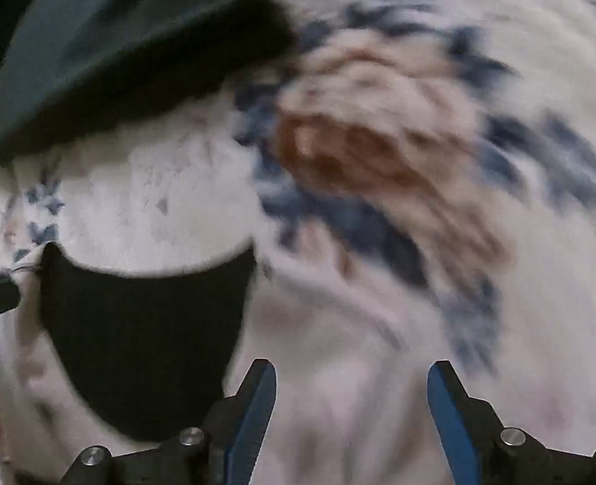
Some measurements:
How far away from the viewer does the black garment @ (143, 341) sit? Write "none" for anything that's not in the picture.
18.6 centimetres
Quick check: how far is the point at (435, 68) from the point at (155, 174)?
17.5 centimetres
